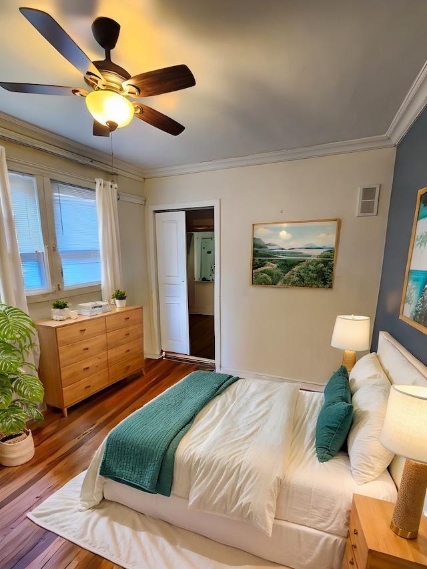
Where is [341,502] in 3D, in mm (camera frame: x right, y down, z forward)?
(583, 990, 1155)

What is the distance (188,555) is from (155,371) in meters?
2.28

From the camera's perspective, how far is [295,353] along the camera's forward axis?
3.07 metres

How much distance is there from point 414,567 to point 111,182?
12.3ft

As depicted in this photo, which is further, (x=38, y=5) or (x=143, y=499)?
(x=143, y=499)

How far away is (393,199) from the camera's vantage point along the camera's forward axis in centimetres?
238

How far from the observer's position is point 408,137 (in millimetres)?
2074

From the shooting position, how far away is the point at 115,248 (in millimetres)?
3193

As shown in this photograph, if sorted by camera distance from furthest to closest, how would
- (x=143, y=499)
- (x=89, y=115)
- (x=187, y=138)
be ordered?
(x=187, y=138)
(x=89, y=115)
(x=143, y=499)

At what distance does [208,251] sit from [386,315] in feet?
13.8

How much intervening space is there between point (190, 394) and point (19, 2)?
7.71ft

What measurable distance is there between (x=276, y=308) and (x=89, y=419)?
2.30 meters

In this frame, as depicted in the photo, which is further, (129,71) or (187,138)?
(187,138)

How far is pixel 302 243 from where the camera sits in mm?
2867

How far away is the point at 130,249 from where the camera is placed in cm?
354

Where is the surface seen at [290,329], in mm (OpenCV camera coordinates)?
(923, 543, 3047)

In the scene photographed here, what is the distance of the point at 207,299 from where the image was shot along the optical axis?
6227mm

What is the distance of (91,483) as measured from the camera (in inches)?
62.7

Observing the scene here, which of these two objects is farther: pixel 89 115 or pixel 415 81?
pixel 89 115

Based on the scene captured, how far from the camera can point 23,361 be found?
2.16 metres

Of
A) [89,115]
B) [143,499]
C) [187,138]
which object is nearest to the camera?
[143,499]

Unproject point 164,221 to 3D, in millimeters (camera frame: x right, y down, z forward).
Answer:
(-703, -900, 3650)

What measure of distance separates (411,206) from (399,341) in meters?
1.01
